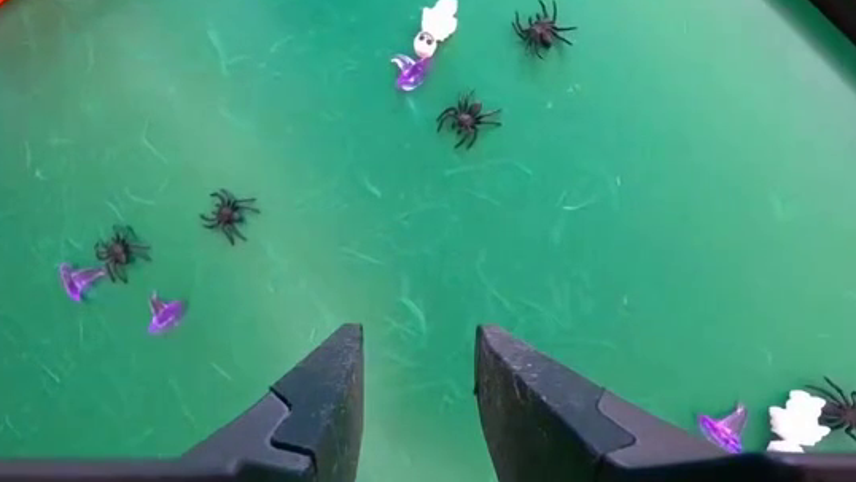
As the wrist camera sees it, which direction, right or left, brings the gripper toward contact with the white ghost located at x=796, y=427?
right

Sweeping right in the camera image, does the gripper travel toward or away from the black spider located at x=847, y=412?
toward

